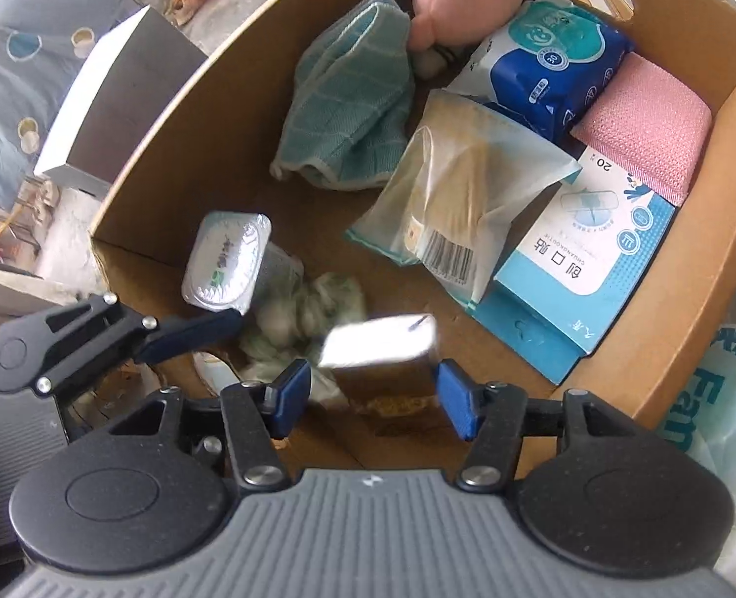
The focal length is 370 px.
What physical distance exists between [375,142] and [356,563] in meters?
0.237

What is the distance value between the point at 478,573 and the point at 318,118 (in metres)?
0.244

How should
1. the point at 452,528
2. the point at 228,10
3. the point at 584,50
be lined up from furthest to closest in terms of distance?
1. the point at 228,10
2. the point at 584,50
3. the point at 452,528

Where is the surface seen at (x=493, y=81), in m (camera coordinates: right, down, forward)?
(0.083, -0.144, 0.204)

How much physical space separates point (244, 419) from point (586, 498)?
0.235 feet

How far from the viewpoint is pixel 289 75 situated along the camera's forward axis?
223mm

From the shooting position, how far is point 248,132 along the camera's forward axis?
235 mm

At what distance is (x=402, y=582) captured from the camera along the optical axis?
0.119 ft

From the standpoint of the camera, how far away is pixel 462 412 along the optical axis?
96 mm

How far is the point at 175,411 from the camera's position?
0.076m

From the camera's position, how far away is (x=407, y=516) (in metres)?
0.049

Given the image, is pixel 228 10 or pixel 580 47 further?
pixel 228 10

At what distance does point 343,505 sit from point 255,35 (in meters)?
0.252

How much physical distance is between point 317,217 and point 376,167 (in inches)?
2.12

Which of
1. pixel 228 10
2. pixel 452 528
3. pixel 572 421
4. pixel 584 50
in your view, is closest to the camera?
pixel 452 528

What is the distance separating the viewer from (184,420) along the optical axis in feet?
0.256

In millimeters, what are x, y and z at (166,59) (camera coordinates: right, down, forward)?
(-819, -950, 1087)

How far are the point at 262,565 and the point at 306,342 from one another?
185mm

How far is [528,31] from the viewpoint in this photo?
0.624 ft

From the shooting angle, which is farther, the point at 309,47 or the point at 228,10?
the point at 228,10

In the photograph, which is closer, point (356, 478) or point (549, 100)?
point (356, 478)

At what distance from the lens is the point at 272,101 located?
231 mm

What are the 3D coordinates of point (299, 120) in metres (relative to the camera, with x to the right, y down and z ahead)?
(-0.045, -0.116, 0.219)
